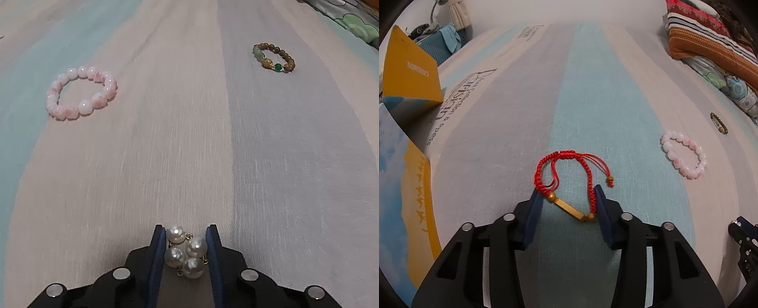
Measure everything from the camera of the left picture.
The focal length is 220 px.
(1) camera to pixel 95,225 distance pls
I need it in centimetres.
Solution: 11.4 centimetres.
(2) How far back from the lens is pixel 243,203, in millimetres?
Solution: 129 millimetres.
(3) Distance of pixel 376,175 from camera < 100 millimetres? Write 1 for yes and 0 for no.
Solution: 0
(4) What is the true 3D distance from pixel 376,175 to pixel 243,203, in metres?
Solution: 0.144 metres.
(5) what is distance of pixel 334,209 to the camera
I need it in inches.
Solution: 5.1 inches.
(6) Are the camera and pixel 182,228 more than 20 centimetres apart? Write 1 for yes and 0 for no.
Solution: 0
